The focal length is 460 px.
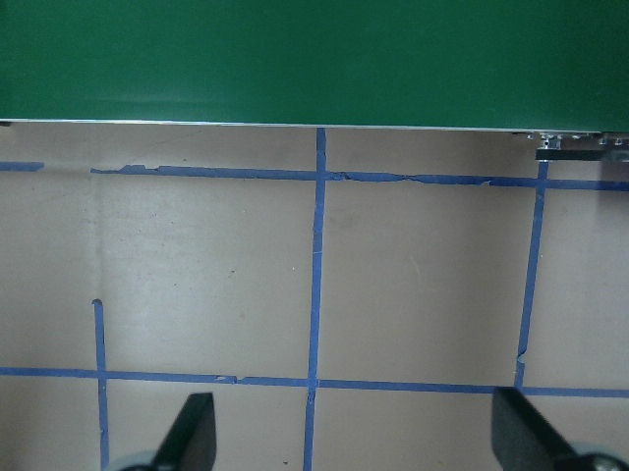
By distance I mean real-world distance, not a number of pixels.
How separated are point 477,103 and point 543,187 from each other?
5.79 inches

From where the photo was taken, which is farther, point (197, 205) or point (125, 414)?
point (125, 414)

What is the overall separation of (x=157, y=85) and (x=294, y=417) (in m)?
0.391

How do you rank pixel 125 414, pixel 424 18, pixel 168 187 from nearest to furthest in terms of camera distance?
pixel 424 18 < pixel 168 187 < pixel 125 414

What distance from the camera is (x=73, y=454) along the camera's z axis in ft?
1.806

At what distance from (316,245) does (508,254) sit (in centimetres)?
21.2

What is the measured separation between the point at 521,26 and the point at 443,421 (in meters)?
0.428

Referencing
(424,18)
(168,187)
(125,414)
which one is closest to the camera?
(424,18)

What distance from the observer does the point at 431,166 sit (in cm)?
49.2

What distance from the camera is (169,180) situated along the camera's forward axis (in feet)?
1.632

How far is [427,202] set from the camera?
0.498 metres

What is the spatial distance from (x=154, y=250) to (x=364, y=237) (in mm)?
233

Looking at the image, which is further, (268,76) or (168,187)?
(168,187)

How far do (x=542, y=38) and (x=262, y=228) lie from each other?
1.062ft

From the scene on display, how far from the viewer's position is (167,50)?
1.336 ft

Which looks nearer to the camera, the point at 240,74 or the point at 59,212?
the point at 240,74

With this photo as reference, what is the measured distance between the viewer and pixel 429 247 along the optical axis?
0.506m

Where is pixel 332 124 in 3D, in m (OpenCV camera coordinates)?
(0.015, -0.102, 0.416)

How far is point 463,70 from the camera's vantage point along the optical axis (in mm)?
408

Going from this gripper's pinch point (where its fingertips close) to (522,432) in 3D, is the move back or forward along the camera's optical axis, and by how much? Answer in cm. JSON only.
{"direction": "back", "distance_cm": 3.7}

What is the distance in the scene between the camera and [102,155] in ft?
1.621

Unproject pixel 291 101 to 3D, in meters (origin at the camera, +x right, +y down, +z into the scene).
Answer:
(-0.023, -0.121, 0.413)

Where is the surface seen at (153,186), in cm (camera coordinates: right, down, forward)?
(-17.8, -5.3, 49.9)

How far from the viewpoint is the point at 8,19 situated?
405 mm

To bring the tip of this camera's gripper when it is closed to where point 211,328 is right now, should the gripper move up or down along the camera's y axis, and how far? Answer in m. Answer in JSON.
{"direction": "down", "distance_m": 0.049}

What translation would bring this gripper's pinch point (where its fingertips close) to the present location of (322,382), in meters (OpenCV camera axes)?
(-0.004, 0.113, 0.372)

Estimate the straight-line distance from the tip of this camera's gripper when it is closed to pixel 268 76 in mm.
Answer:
325
